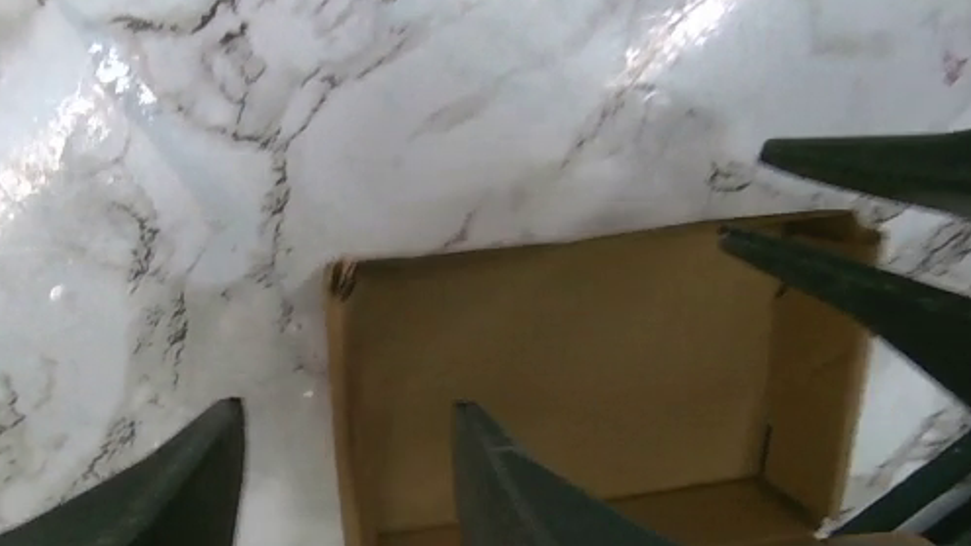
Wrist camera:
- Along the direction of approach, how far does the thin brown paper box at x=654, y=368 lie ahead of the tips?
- 4.4 cm.
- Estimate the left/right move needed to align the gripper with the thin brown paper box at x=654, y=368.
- It's 8.3 cm to the right.
